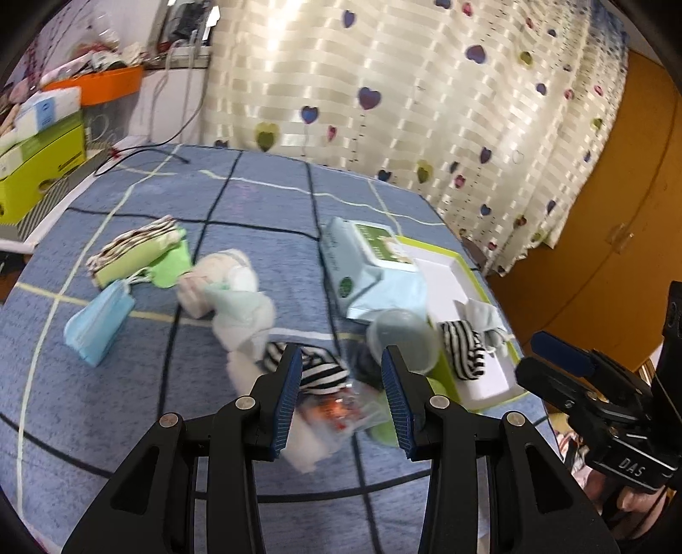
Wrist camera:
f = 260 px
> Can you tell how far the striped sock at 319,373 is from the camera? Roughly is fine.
19 cm
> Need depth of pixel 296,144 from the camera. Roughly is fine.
56 cm
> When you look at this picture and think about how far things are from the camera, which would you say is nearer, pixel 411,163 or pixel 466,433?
pixel 466,433
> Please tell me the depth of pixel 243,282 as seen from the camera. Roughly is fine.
21 cm
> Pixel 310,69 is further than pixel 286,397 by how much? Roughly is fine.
35 cm
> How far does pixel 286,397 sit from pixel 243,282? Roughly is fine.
14 cm
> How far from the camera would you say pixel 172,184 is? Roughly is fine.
35 cm
